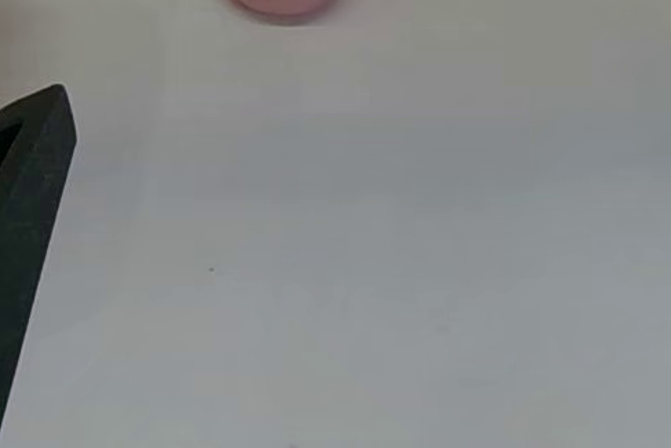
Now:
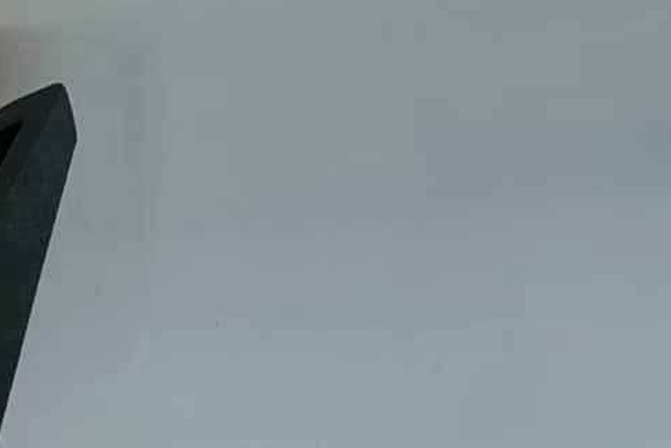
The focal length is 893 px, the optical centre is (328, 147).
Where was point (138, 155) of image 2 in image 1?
[134, 116]
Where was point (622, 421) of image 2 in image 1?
[631, 400]
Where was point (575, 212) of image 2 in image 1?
[585, 197]
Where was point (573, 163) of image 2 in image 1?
[585, 151]
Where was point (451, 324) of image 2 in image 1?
[451, 294]
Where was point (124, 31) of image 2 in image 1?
[131, 5]
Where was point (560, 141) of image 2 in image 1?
[571, 130]
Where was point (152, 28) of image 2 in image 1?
[159, 4]
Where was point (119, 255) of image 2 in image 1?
[105, 208]
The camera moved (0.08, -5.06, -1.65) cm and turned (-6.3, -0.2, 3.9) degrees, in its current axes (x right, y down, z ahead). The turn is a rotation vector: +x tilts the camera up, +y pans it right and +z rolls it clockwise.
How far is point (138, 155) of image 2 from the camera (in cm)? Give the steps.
In image 1: (134, 116)
Lens distortion: small
Corrected for the turn = (134, 116) rotated by (6.3, 0.2, -3.9) degrees = (130, 30)
Shift in y = 30 - 155 = -125 px
Pixels from centre = 30 - 147 = -117 px
Depth = (focal length · move down - pixels from centre · move ahead) / shift = (893 · (-5.06) - (-117) · (-1.65)) / (-125) = (-4518.58 - 193.05) / (-125) = -4711.63 / (-125) = 37.7 cm
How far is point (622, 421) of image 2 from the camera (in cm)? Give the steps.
In image 1: (631, 400)
Lens distortion: small
Corrected for the turn = (631, 400) rotated by (6.3, 0.2, -3.9) degrees = (640, 276)
Shift in y = 276 - 421 = -145 px
Pixels from centre = 276 - 147 = 129 px
Depth = (focal length · move down - pixels from centre · move ahead) / shift = (893 · (-5.06) - 129 · (-1.65)) / (-145) = (-4518.58 - (-212.85)) / (-145) = -4305.73 / (-145) = 29.7 cm
